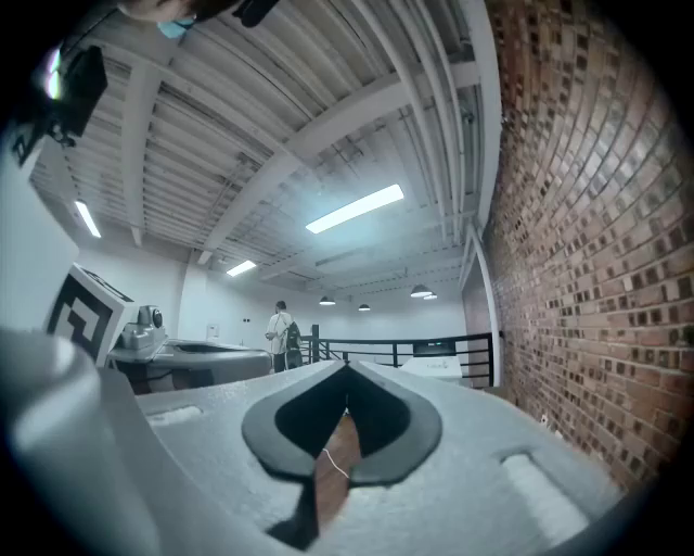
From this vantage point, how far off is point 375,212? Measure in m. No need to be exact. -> 2.6 metres, roughly.
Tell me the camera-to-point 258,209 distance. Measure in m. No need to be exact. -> It's roughly 2.3 metres from the lens.
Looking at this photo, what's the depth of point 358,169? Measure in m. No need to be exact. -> I'd say 1.8 metres.
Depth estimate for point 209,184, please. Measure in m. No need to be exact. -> It's about 1.7 metres away.
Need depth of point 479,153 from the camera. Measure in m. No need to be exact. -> 1.4 metres, roughly.
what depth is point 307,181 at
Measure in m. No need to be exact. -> Maybe 1.9 metres.
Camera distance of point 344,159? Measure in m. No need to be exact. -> 1.6 metres, roughly.
